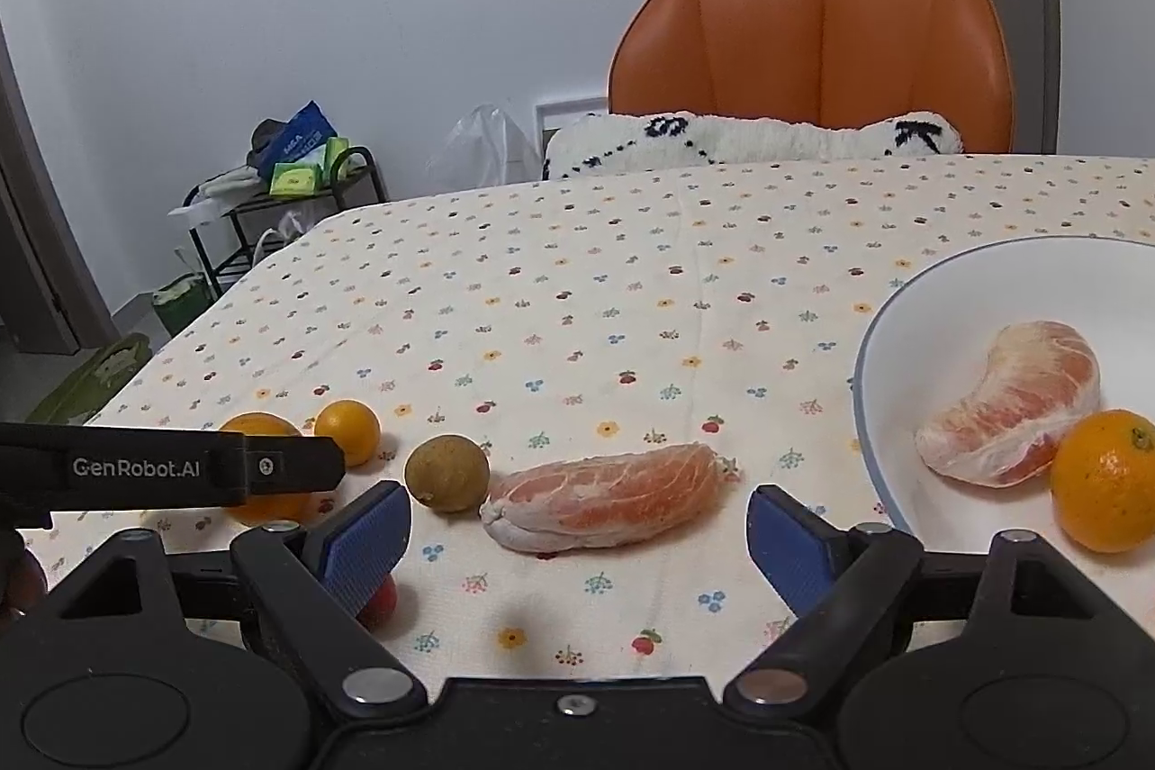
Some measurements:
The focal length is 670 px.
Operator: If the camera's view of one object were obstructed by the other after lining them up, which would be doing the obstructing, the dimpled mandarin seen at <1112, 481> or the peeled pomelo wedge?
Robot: The dimpled mandarin.
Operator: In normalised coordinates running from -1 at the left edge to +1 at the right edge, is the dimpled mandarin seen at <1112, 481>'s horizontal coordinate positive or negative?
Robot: Positive.
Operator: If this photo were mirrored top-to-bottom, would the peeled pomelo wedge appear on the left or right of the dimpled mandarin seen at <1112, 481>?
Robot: Left.
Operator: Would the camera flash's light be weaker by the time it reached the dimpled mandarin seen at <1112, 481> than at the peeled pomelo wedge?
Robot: No.
